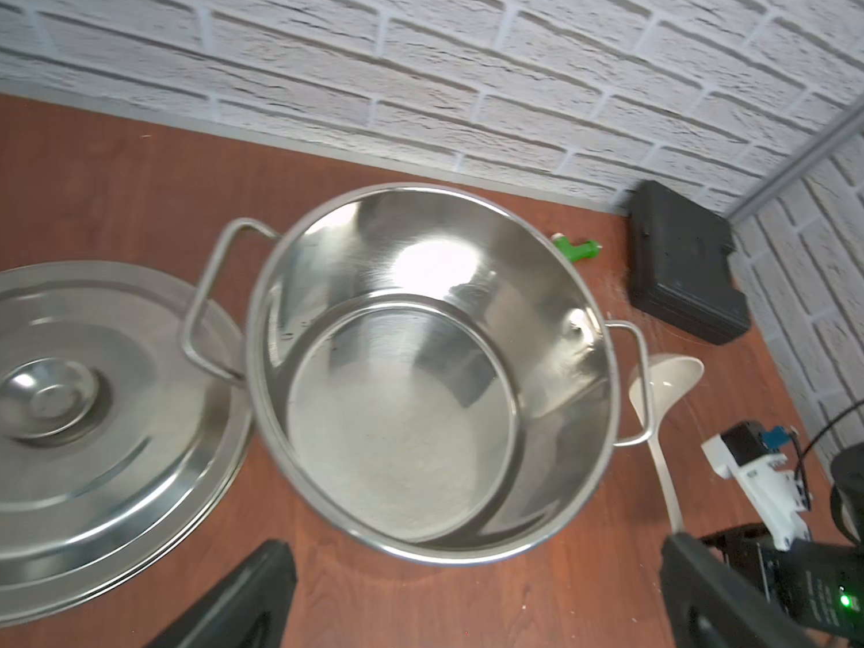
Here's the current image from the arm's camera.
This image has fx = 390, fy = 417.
The real-world width of the pot at (x=428, y=375) is close to 259 millimeters.
The pot at (x=428, y=375) has a depth from the camera of 420 millimeters.
